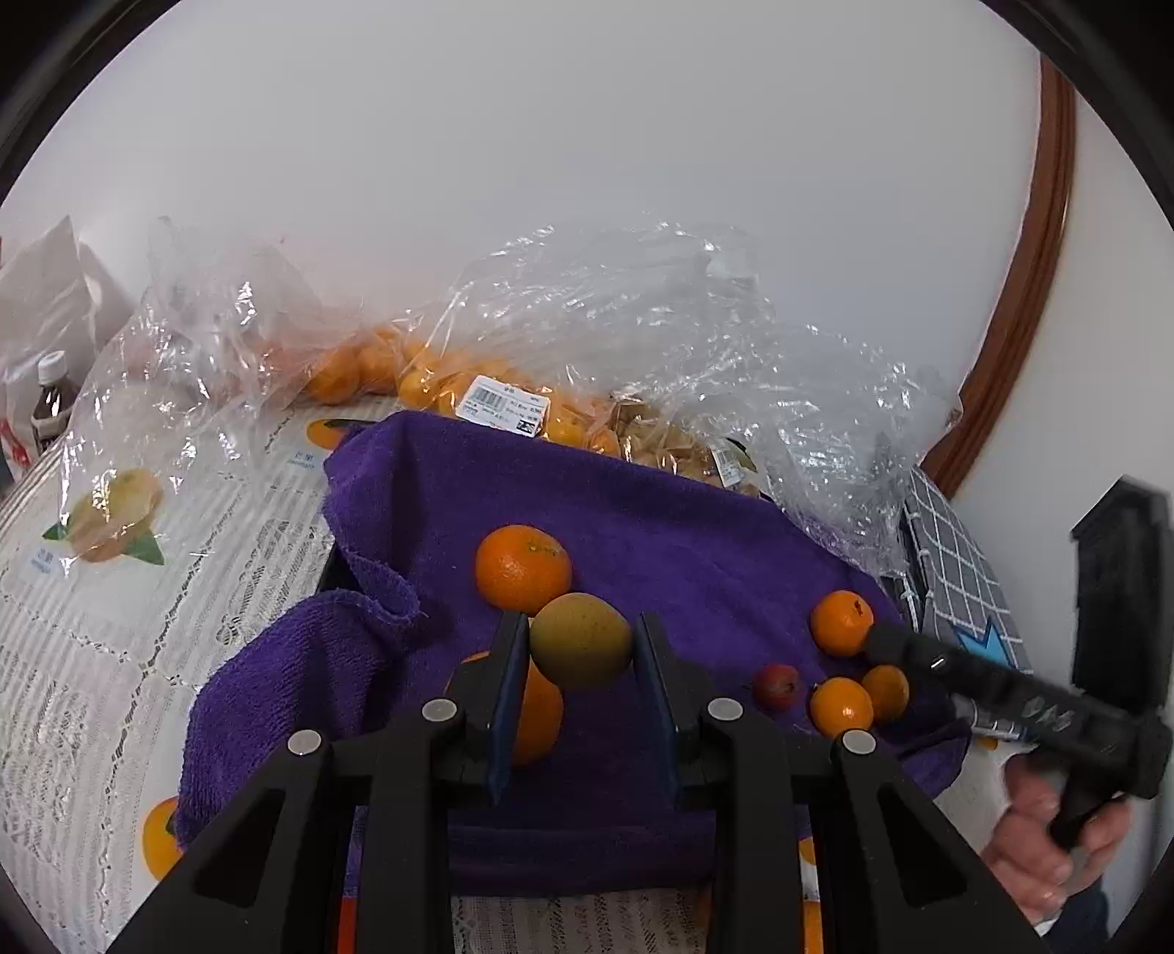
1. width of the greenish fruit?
around 2.5 cm
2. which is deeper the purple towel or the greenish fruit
the purple towel
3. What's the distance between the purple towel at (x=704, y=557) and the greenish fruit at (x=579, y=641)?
around 18.5 cm
